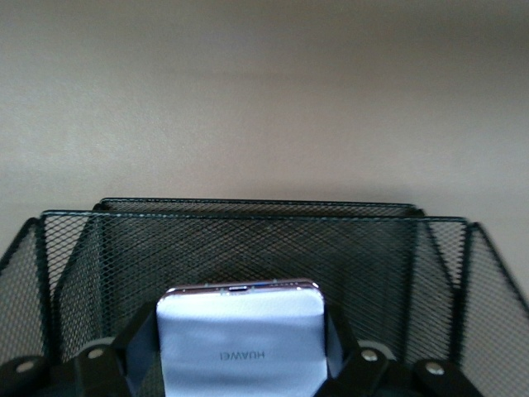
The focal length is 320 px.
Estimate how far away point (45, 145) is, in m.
0.233
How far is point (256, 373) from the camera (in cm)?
14.1
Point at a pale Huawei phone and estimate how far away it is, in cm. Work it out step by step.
Pixel: (240, 343)
Edge pixels: (159, 339), (325, 339)
Span in pixels = 325 - 159 = 166 px
Actual span: about 7.3 cm
Depth = focal length * actual span / span in pixels = 320 * 7.3 / 166 = 14.1 cm
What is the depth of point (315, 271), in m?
0.253
